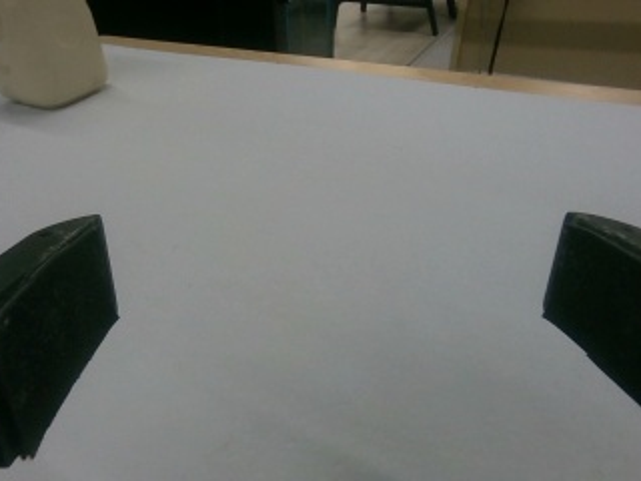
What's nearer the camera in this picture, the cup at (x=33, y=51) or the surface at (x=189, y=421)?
the surface at (x=189, y=421)
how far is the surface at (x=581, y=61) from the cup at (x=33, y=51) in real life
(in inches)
~58.7 inches
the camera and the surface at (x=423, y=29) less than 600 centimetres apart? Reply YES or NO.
YES
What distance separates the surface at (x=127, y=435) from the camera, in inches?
~5.7 inches
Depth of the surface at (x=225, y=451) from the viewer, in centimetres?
~14.1 centimetres
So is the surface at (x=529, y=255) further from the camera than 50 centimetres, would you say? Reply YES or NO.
NO
